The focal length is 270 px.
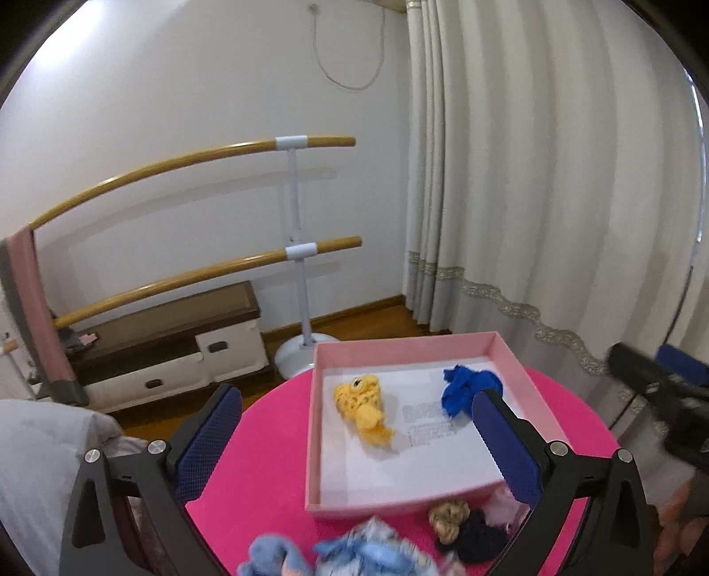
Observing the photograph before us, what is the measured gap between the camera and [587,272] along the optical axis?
707 millimetres

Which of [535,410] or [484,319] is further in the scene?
[484,319]

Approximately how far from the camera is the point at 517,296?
1.019 metres

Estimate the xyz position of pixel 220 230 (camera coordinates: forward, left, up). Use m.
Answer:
(1.101, 0.553, 0.307)

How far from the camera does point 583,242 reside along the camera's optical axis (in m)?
0.672

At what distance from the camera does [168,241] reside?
3.346 feet

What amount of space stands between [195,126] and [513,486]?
50.36 inches

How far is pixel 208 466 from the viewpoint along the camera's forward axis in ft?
0.231

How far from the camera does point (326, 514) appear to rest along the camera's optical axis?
0.695 ft

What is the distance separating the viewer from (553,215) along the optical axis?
79.5cm

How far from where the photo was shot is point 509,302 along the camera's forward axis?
1.081 m

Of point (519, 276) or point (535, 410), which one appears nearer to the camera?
point (535, 410)

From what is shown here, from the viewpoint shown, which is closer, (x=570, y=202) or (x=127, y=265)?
(x=570, y=202)

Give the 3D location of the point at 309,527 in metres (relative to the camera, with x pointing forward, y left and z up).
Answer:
(0.212, 0.038, -0.226)

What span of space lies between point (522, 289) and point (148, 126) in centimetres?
168.0

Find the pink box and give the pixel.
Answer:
[403,355]

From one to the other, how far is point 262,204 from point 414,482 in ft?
3.794

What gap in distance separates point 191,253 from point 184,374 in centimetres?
52.6
